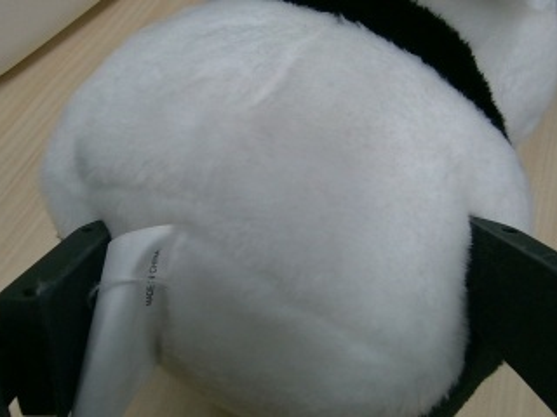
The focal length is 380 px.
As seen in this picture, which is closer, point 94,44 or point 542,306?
point 542,306

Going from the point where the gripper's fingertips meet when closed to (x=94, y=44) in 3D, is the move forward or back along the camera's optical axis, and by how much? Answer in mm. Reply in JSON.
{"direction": "forward", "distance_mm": 121}

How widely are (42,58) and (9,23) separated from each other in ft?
0.10

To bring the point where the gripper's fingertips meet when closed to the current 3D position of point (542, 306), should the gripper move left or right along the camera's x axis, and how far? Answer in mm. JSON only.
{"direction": "right", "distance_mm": 40}

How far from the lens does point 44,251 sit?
17.8 centimetres

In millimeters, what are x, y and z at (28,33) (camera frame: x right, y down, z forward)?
(-145, -102, 208)

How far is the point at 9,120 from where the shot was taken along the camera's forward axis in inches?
8.18

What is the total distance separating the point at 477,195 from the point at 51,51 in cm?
25.6

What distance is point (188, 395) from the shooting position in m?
0.16

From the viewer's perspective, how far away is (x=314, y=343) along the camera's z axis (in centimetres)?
6.1

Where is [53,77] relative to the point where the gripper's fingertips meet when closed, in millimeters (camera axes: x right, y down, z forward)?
(-142, -87, 109)

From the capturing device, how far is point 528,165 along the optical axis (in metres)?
0.21

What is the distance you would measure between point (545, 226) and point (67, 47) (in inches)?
11.56

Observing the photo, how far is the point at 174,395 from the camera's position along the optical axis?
156 mm

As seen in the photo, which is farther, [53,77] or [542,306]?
[53,77]

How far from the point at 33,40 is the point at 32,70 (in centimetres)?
1.8

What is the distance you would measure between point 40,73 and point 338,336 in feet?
0.81

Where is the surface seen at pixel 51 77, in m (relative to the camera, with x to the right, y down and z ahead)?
(-0.140, -0.081, 0.222)

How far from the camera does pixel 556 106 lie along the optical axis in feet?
0.76

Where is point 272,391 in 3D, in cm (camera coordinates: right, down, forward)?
(-0.1, 3.1, 6.3)

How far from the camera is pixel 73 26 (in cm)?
23.9

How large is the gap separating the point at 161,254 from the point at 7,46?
21.4 cm

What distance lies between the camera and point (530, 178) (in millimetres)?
209
